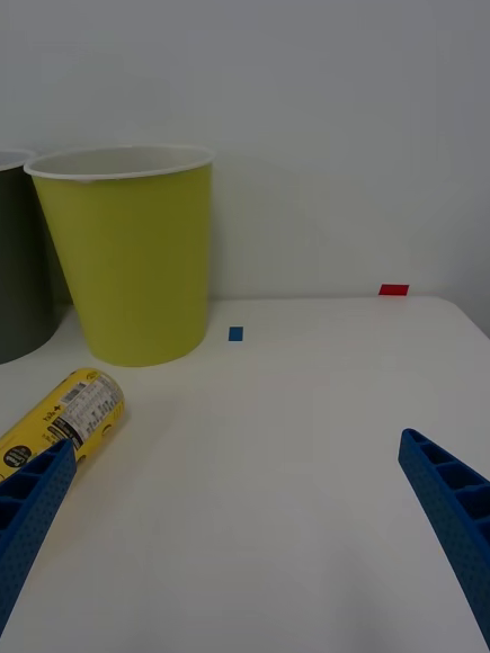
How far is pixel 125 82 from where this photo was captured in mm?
544

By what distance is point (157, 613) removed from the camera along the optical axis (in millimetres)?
286

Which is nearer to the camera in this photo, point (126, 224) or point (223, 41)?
point (126, 224)

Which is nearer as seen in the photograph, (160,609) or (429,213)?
(160,609)

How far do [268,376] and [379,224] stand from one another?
0.954 ft

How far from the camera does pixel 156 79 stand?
21.34 inches

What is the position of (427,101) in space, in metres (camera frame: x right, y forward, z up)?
(0.231, 0.557, 0.285)

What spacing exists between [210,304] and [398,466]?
1.240 feet

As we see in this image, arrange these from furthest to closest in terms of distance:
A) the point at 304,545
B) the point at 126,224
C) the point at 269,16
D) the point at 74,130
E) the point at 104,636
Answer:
the point at 74,130 → the point at 269,16 → the point at 126,224 → the point at 304,545 → the point at 104,636

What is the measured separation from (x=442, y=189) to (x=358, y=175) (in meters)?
0.120

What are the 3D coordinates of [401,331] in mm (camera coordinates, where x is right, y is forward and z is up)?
(211, 602, -7)

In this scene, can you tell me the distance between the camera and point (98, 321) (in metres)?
0.503

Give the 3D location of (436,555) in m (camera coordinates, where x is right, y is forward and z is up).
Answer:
(0.138, 0.320, -0.165)

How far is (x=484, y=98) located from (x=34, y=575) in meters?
0.694

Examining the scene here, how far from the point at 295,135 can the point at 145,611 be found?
0.541 m

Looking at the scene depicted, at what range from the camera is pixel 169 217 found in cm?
44.3

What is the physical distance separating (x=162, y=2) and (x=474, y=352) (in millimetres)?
563

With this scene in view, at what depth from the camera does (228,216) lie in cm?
63.3

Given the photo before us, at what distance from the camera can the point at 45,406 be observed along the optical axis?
1.211 feet

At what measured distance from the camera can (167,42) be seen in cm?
52.2

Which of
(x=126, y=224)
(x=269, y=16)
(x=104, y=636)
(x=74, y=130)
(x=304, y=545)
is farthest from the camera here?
(x=74, y=130)

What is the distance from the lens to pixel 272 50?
1.731ft

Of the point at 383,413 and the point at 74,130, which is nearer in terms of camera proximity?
the point at 383,413
